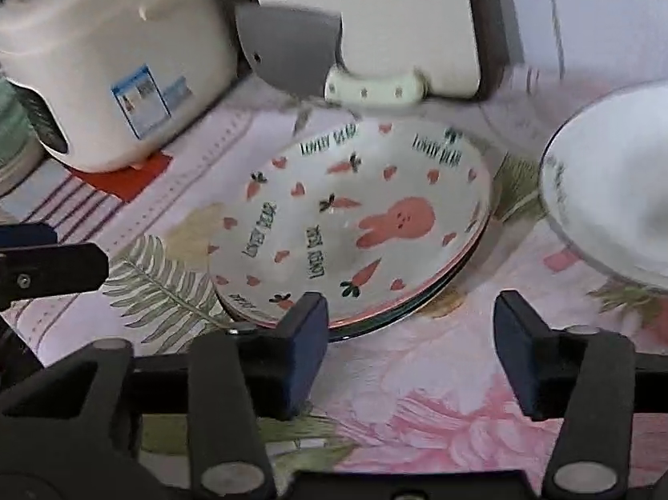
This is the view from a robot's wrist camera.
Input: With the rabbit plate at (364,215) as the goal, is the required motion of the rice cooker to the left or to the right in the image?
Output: Right.
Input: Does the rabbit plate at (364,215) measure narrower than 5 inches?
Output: Nope.
